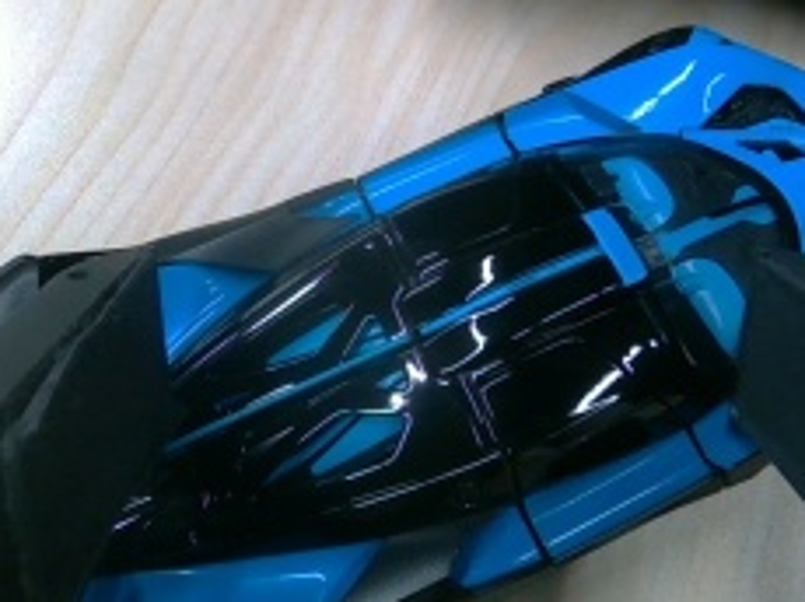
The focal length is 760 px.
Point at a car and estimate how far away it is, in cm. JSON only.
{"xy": [446, 330], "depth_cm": 9.0}
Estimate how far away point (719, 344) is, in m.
0.091
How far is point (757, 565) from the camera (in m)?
0.117
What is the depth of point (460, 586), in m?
0.086
